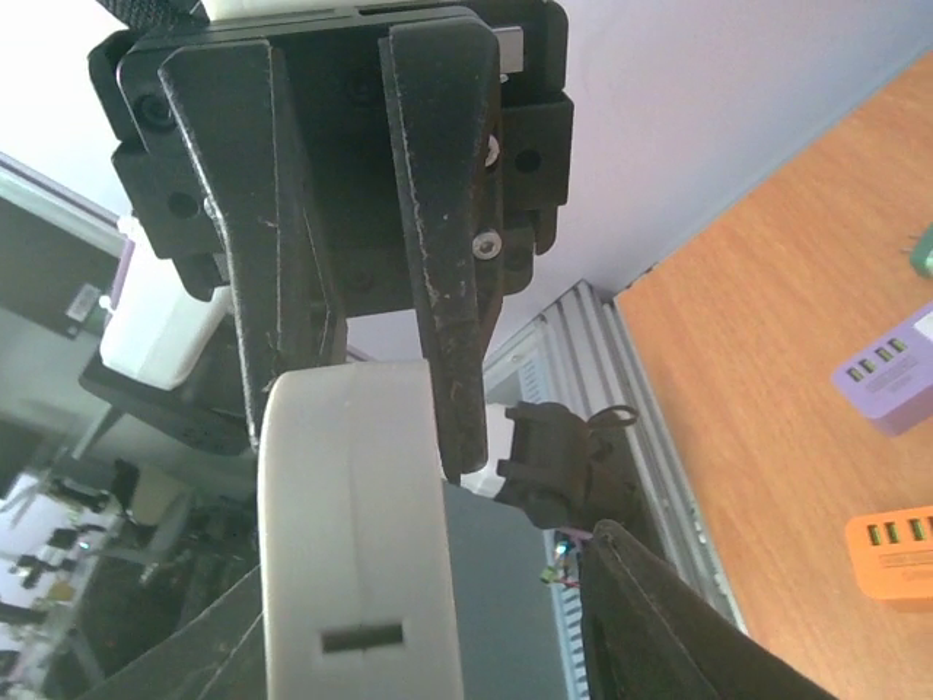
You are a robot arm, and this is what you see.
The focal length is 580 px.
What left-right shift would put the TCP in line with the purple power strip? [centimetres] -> 27.8 cm right
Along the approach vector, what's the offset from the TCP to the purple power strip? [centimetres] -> 26.1 cm
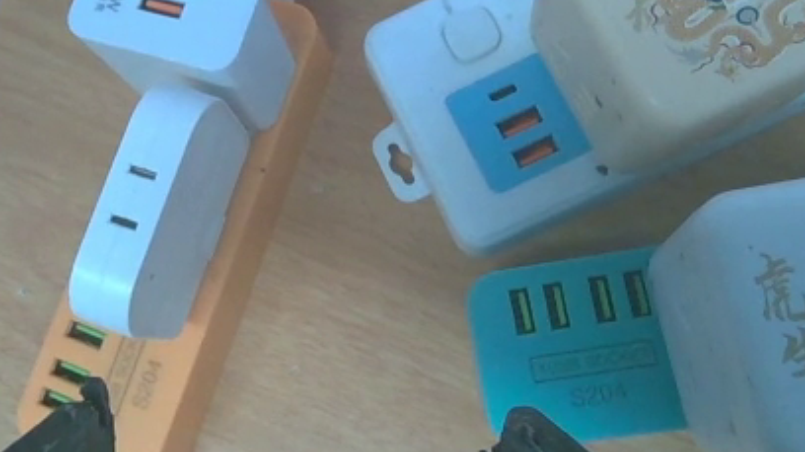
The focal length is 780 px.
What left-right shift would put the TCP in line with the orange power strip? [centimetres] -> 4.3 cm left
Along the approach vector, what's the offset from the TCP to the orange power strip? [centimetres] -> 11.0 cm
